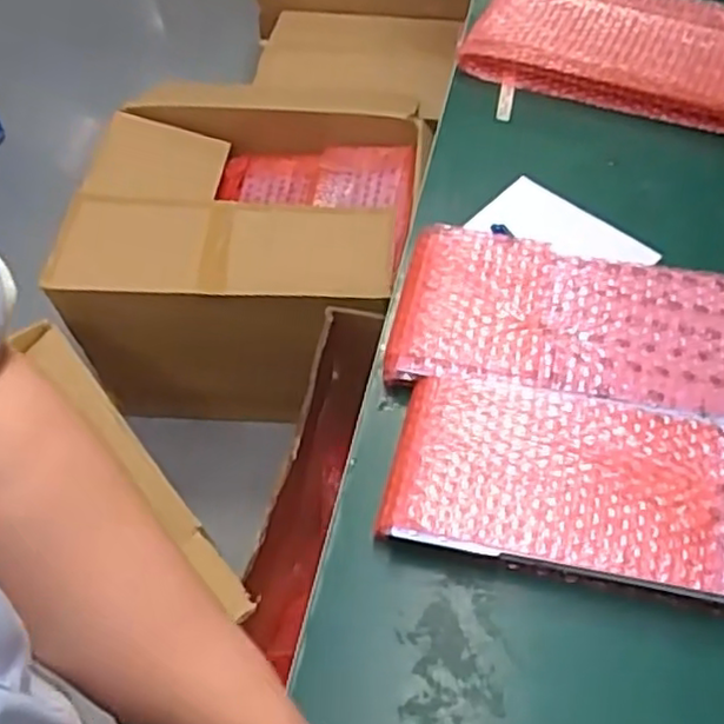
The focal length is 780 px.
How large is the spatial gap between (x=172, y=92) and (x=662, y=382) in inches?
47.66

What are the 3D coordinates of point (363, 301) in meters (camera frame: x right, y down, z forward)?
(0.002, -0.085, 1.110)

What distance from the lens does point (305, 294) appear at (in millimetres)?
1141

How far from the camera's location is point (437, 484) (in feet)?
1.635

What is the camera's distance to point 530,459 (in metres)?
0.503

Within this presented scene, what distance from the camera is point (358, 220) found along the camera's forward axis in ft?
3.998

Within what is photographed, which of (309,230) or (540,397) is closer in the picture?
(540,397)

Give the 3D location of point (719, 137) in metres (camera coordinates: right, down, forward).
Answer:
(0.335, -0.211, 0.715)

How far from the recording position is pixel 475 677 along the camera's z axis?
460 mm

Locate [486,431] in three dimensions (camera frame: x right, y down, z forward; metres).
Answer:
(0.084, 0.047, 0.520)

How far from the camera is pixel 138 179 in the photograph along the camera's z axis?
128.0cm

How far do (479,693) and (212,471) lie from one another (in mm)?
1056

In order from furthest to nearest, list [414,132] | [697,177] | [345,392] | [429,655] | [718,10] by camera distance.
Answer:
[414,132] > [345,392] > [718,10] > [697,177] > [429,655]

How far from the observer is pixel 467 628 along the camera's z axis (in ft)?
1.560

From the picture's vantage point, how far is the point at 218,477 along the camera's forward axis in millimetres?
1452

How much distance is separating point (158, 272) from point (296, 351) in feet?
0.778

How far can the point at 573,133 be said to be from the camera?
71.5cm

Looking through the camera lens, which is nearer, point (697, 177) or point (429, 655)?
point (429, 655)

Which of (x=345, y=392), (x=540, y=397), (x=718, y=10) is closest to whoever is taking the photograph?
(x=540, y=397)

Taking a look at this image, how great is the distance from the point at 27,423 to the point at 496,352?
31.9 centimetres

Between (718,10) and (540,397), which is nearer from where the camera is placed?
(540,397)

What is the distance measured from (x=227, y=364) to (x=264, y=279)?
0.196 meters

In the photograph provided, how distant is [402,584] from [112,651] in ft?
0.674
